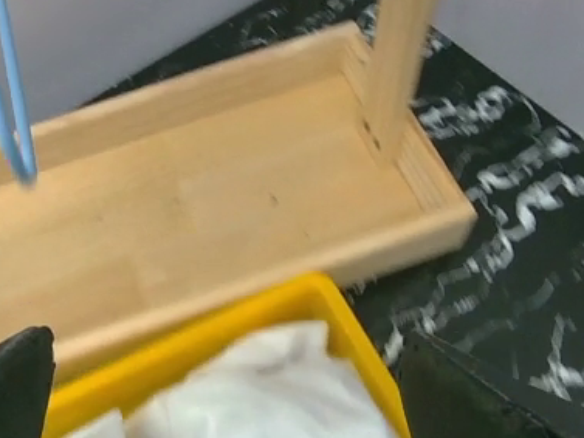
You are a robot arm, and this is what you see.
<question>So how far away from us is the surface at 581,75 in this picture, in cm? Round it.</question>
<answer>~57 cm</answer>
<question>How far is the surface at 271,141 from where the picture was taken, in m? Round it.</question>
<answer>~0.60 m</answer>
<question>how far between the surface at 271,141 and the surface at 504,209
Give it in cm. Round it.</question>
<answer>~22 cm</answer>
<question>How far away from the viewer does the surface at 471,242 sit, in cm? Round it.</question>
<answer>~55 cm</answer>
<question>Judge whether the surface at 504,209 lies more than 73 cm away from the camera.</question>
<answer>no</answer>
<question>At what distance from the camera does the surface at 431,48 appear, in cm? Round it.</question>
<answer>~67 cm</answer>
